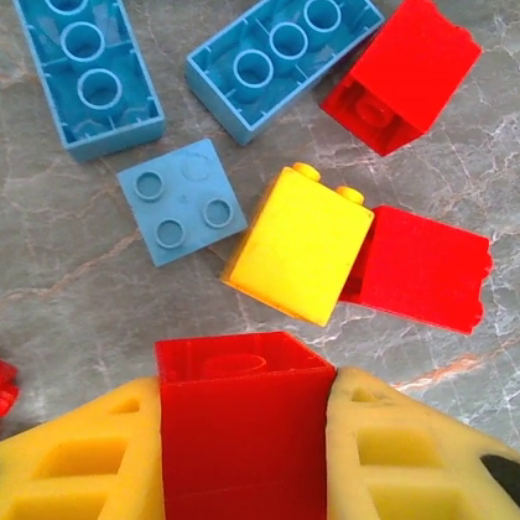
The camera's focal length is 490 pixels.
> Not the length, the width: how wide is the yellow brick at <294, 259>, in centimetres? Answer in JSON.
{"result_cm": 3.2}
